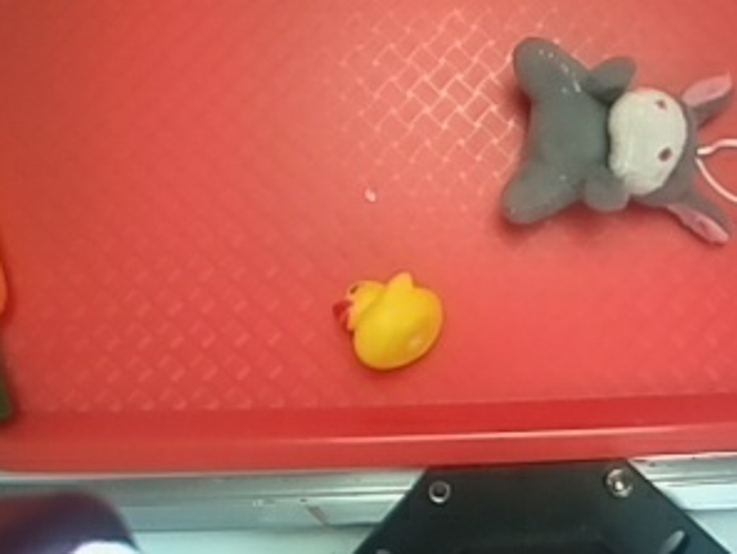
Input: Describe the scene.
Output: Two small toys, a yellow duck and a gray long-eared animal, lie on a red textured surface with a raised edge. Part of a dark object shows at the lower left, and a black piece with screws is at the bottom. Bits of other objects peek in at the left edge.
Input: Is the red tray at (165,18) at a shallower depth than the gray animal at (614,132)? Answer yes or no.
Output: No
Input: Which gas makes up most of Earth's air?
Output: Nitrogen makes up most of Earth's air.
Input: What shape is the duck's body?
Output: Rounded, like an egg
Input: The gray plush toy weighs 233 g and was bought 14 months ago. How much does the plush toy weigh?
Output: The plush toy weighs 233 g.
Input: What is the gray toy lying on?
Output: The gray toy is lying on the red tray.
